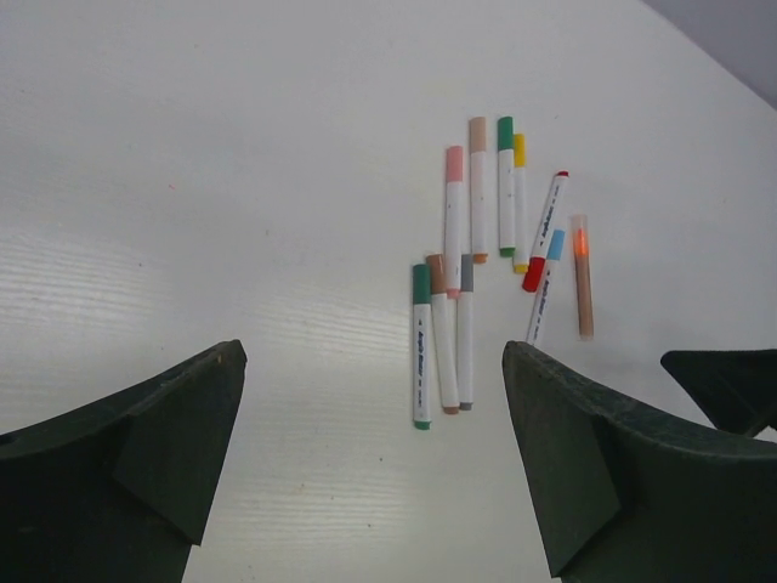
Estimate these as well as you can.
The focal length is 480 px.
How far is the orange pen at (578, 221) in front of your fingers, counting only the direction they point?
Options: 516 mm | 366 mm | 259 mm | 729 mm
259 mm
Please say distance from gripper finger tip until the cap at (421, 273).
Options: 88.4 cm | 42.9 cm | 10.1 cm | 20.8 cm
20.8 cm
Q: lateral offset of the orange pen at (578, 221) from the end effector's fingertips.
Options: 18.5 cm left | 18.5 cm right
18.5 cm right
